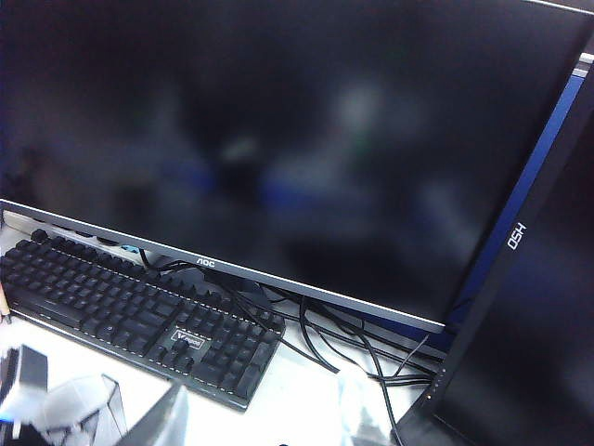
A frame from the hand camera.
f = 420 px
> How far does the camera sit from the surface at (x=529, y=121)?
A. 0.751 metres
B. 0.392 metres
B
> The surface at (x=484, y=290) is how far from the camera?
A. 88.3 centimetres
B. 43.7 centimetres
B
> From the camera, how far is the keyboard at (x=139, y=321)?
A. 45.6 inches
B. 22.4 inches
B
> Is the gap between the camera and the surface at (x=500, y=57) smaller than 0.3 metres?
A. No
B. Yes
A
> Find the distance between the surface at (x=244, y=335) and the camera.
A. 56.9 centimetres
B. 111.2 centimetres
A
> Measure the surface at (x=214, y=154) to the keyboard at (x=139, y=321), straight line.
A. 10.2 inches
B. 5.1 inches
A
